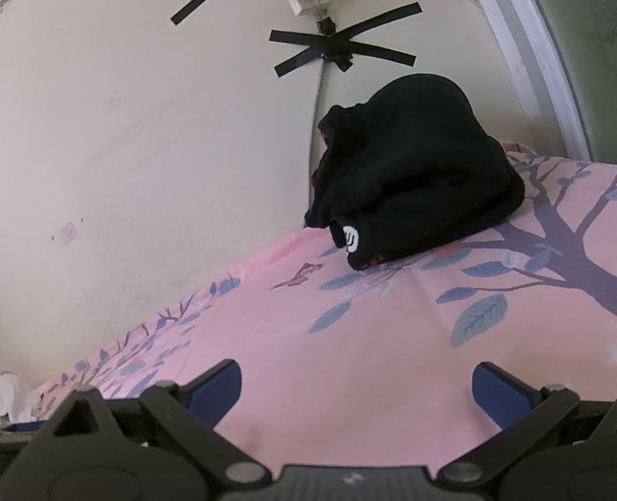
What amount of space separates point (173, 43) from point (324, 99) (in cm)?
24.0

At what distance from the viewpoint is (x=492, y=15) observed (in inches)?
16.11

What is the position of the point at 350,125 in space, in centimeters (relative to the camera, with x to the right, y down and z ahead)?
(4.1, -13.0, 36.6)

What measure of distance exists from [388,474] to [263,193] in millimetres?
498

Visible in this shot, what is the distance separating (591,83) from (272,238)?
0.51 metres

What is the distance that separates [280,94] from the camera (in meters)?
0.49

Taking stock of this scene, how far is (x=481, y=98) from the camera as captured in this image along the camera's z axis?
47.8 cm

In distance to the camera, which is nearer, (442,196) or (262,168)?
(442,196)

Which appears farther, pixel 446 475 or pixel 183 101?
pixel 183 101

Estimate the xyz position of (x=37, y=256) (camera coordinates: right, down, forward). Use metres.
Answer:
(-0.497, -0.003, 0.542)

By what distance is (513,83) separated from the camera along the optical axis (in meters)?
0.46

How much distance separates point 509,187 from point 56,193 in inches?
25.04

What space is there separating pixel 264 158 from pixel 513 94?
0.39m

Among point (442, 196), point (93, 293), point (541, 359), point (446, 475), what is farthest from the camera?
point (93, 293)

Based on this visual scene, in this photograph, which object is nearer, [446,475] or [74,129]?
[446,475]

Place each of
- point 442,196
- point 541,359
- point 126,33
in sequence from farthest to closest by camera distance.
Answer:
point 126,33
point 442,196
point 541,359

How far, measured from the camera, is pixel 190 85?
0.48 meters

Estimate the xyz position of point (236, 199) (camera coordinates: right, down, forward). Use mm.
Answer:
(-106, -75, 531)

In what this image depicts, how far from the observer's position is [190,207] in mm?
532

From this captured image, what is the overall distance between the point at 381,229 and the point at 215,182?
12.05 inches

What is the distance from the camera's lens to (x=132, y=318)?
585 millimetres

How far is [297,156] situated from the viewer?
1.691 ft

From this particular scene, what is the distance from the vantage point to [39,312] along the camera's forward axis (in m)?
0.58
